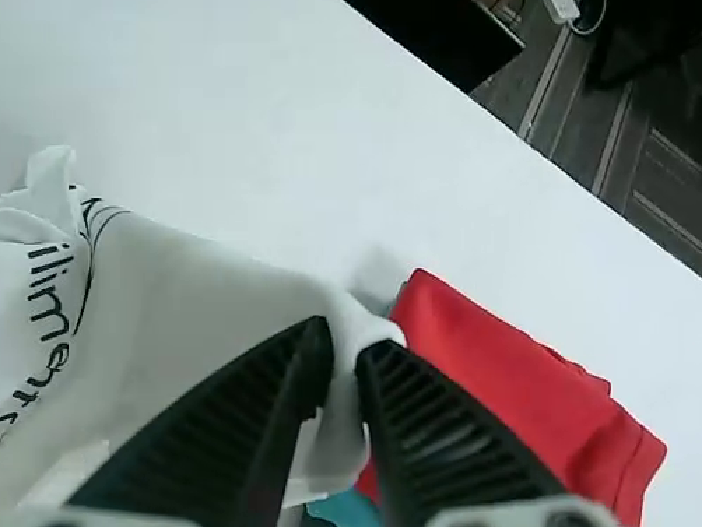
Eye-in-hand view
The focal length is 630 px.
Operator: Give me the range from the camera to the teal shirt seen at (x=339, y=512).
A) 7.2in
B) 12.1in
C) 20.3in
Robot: B
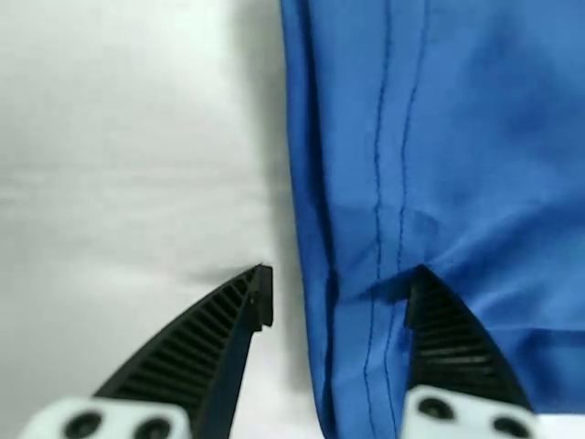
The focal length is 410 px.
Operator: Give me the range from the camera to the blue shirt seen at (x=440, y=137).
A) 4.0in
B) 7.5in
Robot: A
